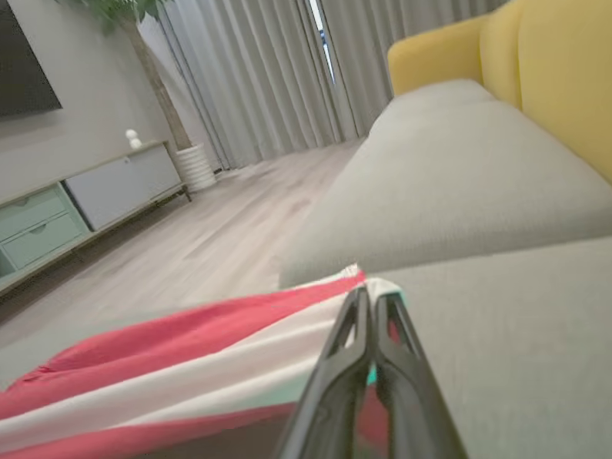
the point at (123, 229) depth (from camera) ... 299 cm.
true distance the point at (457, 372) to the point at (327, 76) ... 362 cm.
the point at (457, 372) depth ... 23 cm.
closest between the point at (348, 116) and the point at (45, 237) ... The point at (45, 237).
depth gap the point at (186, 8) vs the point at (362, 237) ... 310 cm.
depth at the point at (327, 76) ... 355 cm.
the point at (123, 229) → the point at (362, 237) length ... 277 cm.
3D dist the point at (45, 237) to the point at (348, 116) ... 250 cm.
